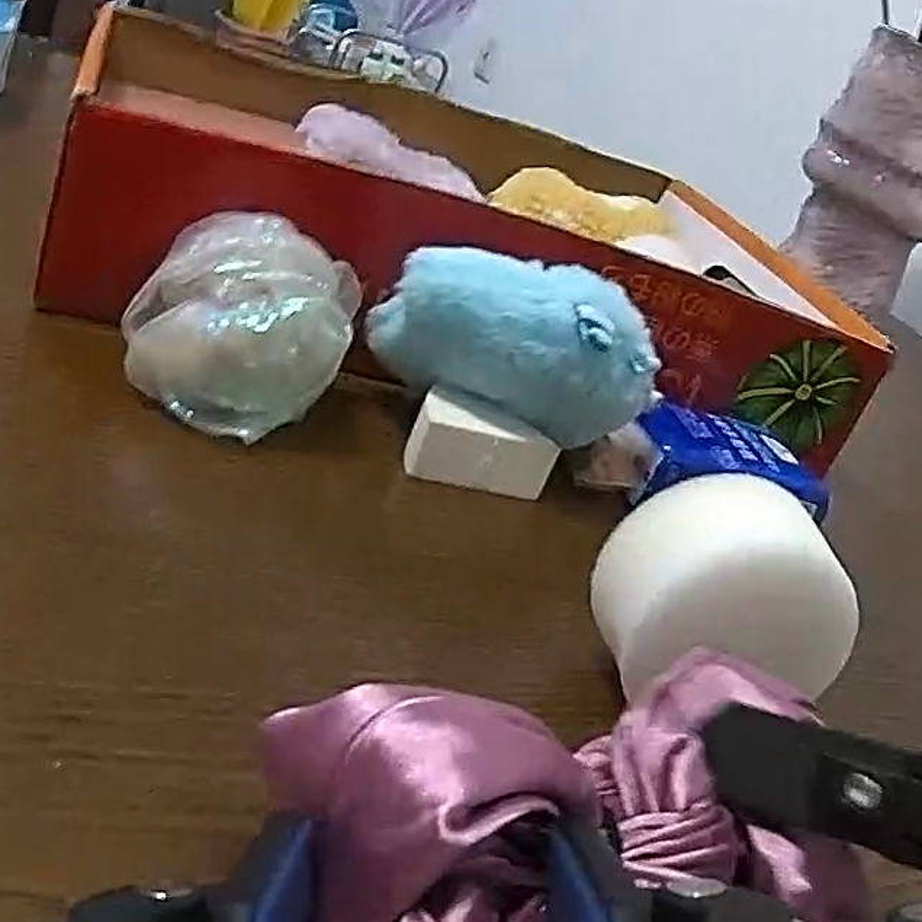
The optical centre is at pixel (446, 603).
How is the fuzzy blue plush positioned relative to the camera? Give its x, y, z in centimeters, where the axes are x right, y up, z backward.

2.6, 6.7, -29.8

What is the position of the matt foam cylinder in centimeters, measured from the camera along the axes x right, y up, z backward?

6.5, -0.4, -23.2

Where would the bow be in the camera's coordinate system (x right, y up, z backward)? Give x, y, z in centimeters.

0.1, -3.5, -13.4

